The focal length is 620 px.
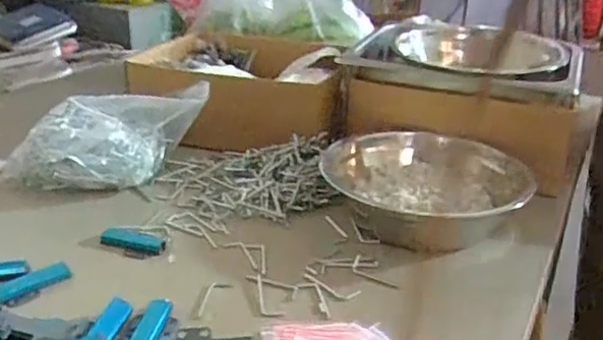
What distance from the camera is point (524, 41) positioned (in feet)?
3.417

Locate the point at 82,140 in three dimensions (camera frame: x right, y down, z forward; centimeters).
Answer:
(-27.8, -3.7, 79.6)

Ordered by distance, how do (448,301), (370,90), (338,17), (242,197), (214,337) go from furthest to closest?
1. (338,17)
2. (370,90)
3. (242,197)
4. (448,301)
5. (214,337)

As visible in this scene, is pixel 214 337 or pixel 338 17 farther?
pixel 338 17

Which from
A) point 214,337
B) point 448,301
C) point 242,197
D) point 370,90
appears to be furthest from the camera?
point 370,90

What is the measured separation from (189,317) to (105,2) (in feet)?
4.614

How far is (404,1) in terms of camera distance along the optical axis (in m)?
2.253

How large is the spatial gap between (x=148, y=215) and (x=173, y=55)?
354 millimetres

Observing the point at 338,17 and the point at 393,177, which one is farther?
the point at 338,17

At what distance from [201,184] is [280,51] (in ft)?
1.195

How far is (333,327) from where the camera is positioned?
1.857 ft

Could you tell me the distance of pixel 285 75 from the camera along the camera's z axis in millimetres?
1043

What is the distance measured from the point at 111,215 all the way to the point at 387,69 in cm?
41.1

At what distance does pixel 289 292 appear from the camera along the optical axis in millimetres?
631

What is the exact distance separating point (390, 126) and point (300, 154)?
15.3 cm

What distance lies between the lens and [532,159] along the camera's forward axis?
0.886 meters

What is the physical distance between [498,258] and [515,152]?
0.225 meters

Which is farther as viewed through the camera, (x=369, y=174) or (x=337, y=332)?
(x=369, y=174)

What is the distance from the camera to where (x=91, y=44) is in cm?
147.5

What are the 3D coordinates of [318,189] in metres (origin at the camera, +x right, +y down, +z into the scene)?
(0.022, 0.025, 0.804)

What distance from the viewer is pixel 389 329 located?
65.5 cm

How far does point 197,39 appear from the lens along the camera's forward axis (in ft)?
3.785

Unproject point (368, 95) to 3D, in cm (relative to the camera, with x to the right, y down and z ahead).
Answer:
(9.6, -10.6, 88.6)
